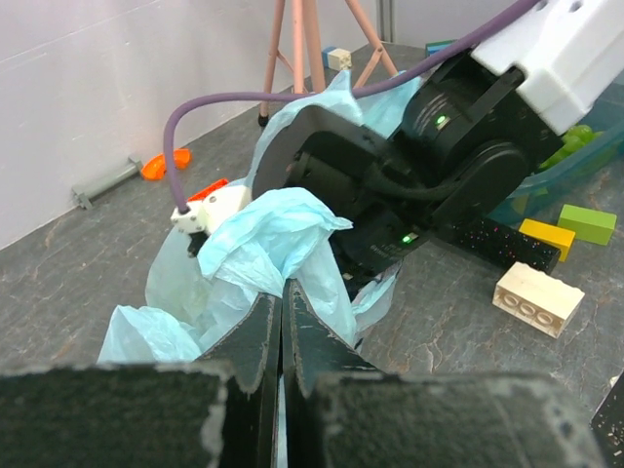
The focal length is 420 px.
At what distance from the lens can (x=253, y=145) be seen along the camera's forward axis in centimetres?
72.8

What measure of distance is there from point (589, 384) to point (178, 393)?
16.92 inches

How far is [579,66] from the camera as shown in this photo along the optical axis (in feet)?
0.719

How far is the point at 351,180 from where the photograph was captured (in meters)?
0.244

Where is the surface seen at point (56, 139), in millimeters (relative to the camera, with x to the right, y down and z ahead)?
(-390, -143, 618)

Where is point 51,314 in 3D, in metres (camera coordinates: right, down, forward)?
(-0.328, 0.101, 0.510)

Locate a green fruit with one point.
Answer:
(575, 144)

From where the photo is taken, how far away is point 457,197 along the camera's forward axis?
0.784ft

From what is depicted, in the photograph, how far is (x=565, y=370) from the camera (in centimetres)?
37.7

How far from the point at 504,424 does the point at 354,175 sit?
21.5 cm

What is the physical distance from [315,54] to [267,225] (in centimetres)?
51.4

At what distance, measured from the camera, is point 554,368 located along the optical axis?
37.9 cm

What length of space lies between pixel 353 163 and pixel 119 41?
56.4 centimetres

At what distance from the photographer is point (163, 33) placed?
2.187 feet

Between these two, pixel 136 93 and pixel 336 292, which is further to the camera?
pixel 136 93

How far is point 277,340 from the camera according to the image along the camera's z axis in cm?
9.4

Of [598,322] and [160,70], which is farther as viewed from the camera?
[160,70]

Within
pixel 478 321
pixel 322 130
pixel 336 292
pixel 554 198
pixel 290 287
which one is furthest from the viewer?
pixel 554 198
